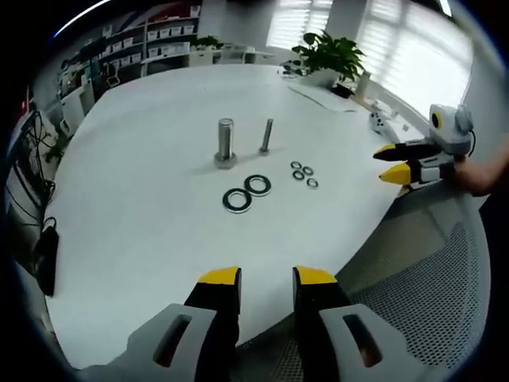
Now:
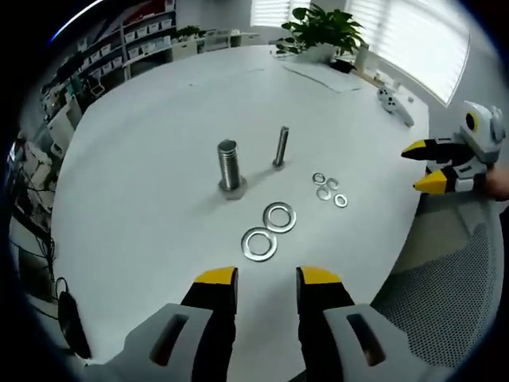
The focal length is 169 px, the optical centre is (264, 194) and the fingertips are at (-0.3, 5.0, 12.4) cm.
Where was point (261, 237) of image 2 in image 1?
[240, 196]
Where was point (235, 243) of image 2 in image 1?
[218, 197]
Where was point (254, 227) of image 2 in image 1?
[236, 188]
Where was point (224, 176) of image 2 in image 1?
[220, 146]
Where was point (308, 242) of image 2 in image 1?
[279, 206]
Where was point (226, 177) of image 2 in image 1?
[221, 148]
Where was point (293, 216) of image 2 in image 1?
[269, 186]
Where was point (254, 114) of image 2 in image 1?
[252, 117]
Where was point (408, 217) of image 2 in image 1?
[379, 210]
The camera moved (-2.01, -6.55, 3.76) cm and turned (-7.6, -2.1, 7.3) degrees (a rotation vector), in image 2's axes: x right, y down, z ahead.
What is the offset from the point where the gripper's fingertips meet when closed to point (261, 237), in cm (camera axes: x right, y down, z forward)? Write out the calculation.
In image 1: (240, 196)
Lens distortion: small
Corrected for the turn = (240, 196) rotated by (7.6, 2.1, -7.3) degrees = (245, 176)
Shift in y = 176 - 237 = -61 px
Pixels from centre = 176 - 194 = -18 px
Depth = (focal length × move down - pixels from centre × move ahead) / shift = (169 × (-6.55) - (-18) × 3.76) / (-61) = (-1106.95 - (-67.68)) / (-61) = -1039.27 / (-61) = 17.0 cm
Right of the camera = (x - centre x) × depth / focal length = (261 - 264) × 17.0 / 169 = -0.3 cm
Down from the camera = (y - centre y) × depth / focal length = (237 - 194) × 17.0 / 169 = 4.3 cm
From the fingertips = (right, down, depth) - fingertips = (-0.3, 4.3, 17.0) - (-0.3, 5.0, 12.4) = (0.0, -0.7, 4.6) cm
Is that point where the fingertips would close? no
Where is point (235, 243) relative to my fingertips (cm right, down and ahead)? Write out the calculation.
In image 1: (218, 197)
Lens distortion: small
Corrected for the turn = (218, 197) rotated by (7.6, 2.1, -7.3) degrees = (224, 180)
Shift in y = 180 - 243 = -63 px
Pixels from centre = 180 - 194 = -14 px
Depth = (focal length × move down - pixels from centre × move ahead) / shift = (169 × (-6.55) - (-14) × 3.76) / (-63) = (-1106.95 - (-52.64)) / (-63) = -1054.31 / (-63) = 16.7 cm
Right of the camera ≈ -3.0 cm
Down from the camera ≈ 5.2 cm
From the fingertips = (right, down, depth) - fingertips = (-3.0, 5.2, 16.7) - (-0.3, 5.0, 12.4) = (-2.7, 0.2, 4.3) cm
Is that point where the fingertips would close? no
